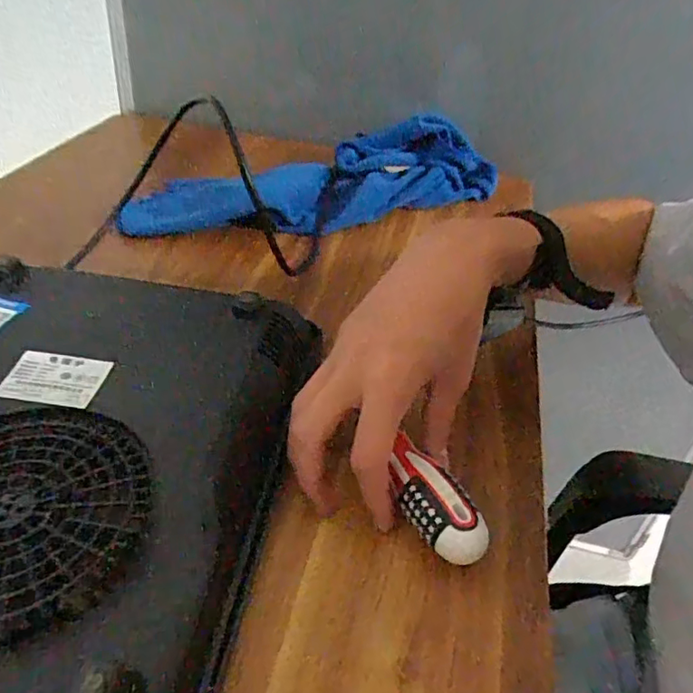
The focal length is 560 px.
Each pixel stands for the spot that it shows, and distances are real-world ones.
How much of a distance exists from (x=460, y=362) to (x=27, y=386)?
25.6 centimetres

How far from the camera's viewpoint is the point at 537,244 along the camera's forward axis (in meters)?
0.360

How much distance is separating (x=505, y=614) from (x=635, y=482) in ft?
0.891

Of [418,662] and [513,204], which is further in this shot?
[513,204]

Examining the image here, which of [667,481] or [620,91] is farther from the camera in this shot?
[620,91]

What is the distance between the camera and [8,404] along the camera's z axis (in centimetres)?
31.7

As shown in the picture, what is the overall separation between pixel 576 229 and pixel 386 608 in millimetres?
308

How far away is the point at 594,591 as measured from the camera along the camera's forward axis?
0.450 meters

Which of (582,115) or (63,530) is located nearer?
(63,530)

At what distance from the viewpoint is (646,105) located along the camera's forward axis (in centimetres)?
75.9

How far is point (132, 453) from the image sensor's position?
0.298 metres

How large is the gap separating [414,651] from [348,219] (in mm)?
437

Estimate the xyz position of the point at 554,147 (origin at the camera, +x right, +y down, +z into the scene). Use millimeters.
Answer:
(266, -255, 719)

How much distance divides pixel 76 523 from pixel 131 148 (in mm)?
607

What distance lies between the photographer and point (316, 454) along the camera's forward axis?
32.0 centimetres

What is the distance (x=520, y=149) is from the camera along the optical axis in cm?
70.3

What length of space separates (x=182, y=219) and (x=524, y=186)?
427mm

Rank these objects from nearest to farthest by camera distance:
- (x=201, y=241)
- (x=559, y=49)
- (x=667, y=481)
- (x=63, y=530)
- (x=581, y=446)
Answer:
(x=63, y=530), (x=667, y=481), (x=201, y=241), (x=559, y=49), (x=581, y=446)

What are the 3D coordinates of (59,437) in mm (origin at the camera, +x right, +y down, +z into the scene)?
(-155, 49, 302)

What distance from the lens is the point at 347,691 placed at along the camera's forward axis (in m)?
0.265

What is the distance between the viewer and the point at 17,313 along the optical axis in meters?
0.378

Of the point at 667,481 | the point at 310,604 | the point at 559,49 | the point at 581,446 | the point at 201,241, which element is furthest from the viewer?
the point at 581,446

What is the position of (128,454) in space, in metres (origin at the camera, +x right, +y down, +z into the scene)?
(-0.116, 0.057, 0.297)
